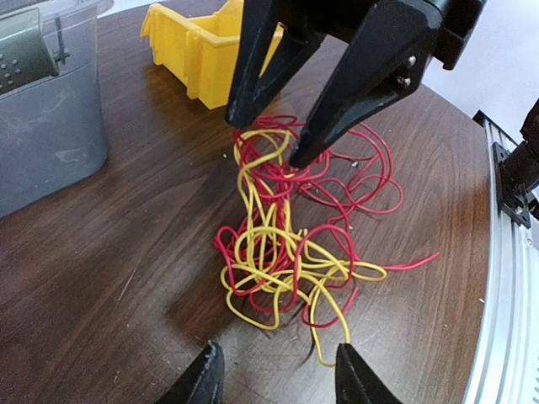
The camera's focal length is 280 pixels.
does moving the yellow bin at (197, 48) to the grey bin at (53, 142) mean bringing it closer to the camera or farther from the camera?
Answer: closer
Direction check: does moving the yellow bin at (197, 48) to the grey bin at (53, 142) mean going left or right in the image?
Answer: left
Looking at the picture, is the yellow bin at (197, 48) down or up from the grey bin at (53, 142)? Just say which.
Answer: up
